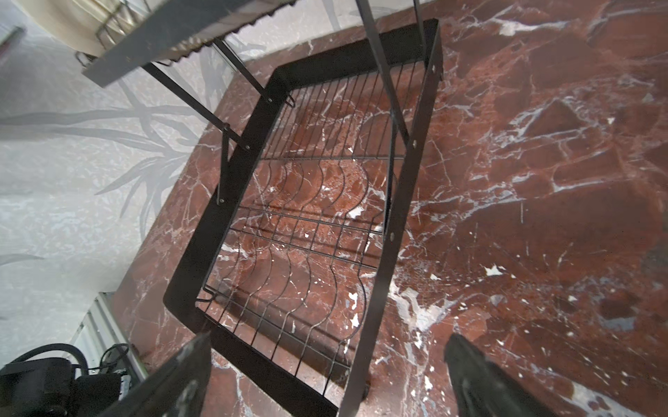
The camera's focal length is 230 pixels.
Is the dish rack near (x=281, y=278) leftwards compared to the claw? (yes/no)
yes
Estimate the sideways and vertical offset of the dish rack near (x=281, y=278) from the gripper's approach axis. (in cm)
left 6.4 centimeters, down 14.1 centimeters
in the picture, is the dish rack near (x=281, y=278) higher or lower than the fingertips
higher
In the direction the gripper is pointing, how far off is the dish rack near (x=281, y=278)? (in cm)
19.3 centimeters
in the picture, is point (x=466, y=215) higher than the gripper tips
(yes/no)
yes
